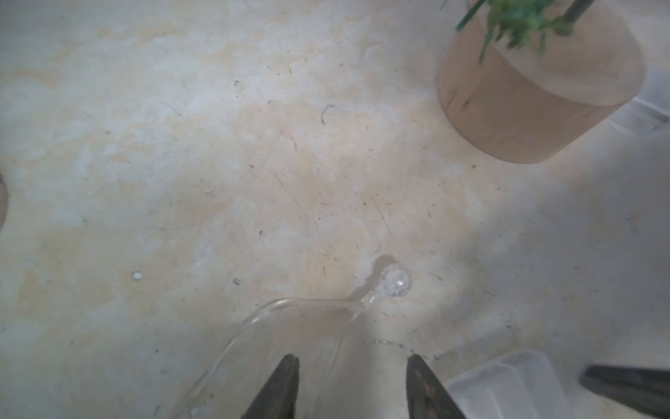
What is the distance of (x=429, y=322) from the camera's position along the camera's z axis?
0.12 m

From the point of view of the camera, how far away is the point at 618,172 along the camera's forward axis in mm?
175

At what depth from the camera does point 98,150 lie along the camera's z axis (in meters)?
0.14

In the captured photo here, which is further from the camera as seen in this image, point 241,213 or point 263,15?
point 263,15

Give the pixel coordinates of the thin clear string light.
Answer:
[285,300]

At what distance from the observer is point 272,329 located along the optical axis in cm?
11.5

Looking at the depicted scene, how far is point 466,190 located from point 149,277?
18.2 cm

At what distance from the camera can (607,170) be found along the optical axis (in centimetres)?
17.5

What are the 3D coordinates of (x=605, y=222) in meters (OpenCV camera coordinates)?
(0.184, 0.008, 0.158)

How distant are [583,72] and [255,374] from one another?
0.22 metres

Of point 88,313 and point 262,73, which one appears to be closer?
point 88,313

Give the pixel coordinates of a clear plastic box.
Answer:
(510,389)

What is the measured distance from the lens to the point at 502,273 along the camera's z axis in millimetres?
136

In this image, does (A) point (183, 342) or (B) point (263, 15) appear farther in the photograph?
(B) point (263, 15)

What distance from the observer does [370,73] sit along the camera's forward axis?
0.18 m

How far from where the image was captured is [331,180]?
0.484 ft

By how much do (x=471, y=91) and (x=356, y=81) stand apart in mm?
76

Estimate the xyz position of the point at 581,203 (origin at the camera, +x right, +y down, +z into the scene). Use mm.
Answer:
(169, -4, 161)

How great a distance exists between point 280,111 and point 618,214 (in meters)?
0.24
